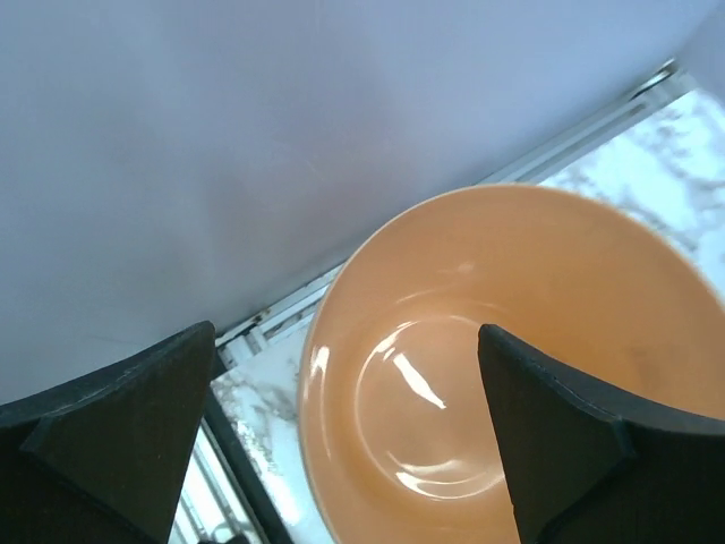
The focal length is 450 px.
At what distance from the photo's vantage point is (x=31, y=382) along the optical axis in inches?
13.65

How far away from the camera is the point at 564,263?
29.3cm

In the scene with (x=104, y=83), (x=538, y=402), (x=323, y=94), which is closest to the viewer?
(x=538, y=402)

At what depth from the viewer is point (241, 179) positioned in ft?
0.899

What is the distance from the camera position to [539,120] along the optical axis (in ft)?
1.613

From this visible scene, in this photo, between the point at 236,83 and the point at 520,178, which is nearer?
the point at 236,83

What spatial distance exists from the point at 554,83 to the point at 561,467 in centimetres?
42.9

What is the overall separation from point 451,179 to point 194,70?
13.92 inches

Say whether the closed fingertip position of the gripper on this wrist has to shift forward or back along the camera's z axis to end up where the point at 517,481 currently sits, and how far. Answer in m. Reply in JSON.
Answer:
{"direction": "back", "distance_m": 0.036}

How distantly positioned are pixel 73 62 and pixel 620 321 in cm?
31.8

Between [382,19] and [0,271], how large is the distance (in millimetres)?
233

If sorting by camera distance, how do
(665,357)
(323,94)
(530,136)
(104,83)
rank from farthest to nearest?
(530,136) > (665,357) > (323,94) > (104,83)

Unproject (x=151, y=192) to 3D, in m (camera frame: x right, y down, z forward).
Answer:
(-0.116, -0.046, 0.238)

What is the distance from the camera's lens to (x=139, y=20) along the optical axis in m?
0.157

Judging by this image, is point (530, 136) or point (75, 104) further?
point (530, 136)

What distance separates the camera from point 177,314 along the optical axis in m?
0.395

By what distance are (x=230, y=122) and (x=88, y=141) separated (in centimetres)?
6.6

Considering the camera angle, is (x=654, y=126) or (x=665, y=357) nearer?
(x=665, y=357)

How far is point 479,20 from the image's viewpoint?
27.3 centimetres

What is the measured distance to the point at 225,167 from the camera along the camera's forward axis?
0.256 m

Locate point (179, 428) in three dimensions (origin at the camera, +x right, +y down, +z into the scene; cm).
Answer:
(-5.1, 4.1, 12.0)

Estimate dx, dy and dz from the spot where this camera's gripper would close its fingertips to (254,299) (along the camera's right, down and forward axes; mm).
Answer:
(-112, 5, 323)

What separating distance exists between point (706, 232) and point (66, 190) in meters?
0.624

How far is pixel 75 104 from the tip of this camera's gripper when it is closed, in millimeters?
138

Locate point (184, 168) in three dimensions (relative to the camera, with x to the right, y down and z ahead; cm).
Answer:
(-9.8, -5.8, 23.7)

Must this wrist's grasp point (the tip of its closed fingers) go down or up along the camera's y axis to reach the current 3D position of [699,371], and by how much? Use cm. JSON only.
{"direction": "down", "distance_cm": 3.6}

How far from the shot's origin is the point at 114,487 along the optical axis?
0.090 meters
